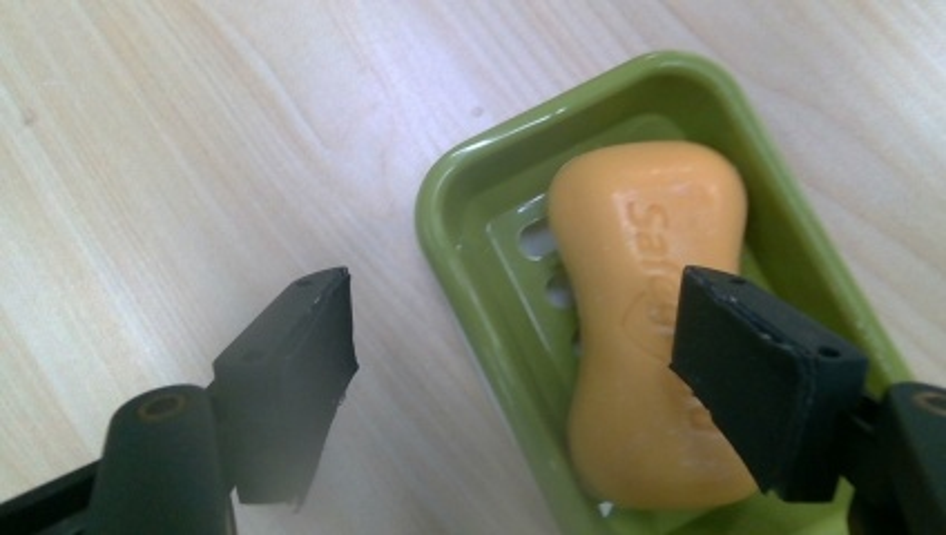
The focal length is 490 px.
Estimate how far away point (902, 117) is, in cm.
15.9
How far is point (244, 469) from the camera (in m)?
0.069
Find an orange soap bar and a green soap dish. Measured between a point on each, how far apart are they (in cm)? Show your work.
Orange soap bar: pixel (645, 197), depth: about 12.0 cm
Green soap dish: pixel (668, 96), depth: about 13.6 cm
Offset in the image plane: about 3.3 cm
Depth offset = 13.6 - 12.0 = 1.6 cm
Total distance = sqrt(offset in the image plane^2 + depth offset^2) = sqrt(3.3^2 + 1.6^2) = 3.7 cm
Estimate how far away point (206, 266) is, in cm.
16.5
